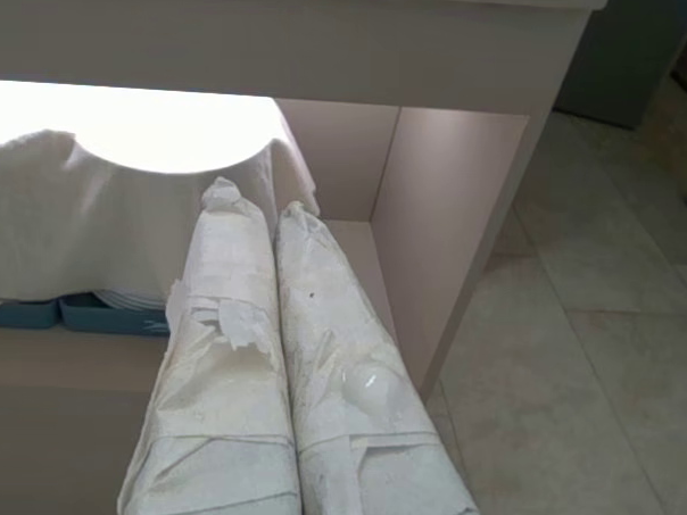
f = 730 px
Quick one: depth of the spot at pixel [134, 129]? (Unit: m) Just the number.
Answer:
0.781
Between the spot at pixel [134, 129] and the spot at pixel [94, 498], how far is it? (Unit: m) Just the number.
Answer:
0.535
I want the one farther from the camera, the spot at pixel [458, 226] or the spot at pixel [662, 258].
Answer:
spot at pixel [662, 258]
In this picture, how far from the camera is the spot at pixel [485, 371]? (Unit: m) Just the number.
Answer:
1.518
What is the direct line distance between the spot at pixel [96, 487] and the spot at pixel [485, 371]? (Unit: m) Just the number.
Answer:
0.827
